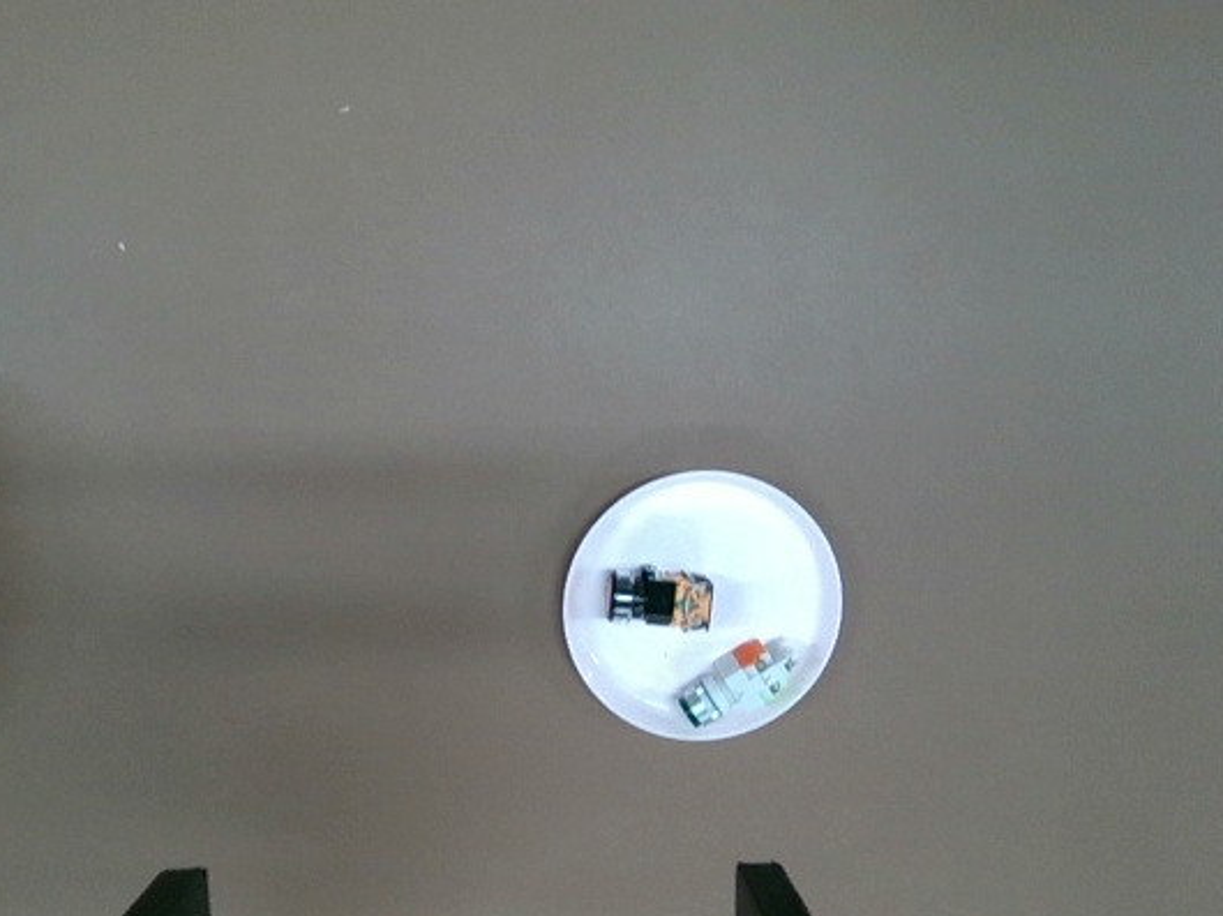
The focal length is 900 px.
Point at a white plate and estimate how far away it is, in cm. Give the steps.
Pixel: (728, 529)
Edge pixels: (564, 605), (841, 605)
Apparent size = 841 - 564 = 277 px
True size ~ 18.5 cm
Depth = focal length * true size / apparent size = 900 * 18.5 / 277 = 60.1 cm
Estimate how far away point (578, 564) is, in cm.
59.6
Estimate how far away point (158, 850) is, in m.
0.656
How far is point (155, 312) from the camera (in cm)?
57.8
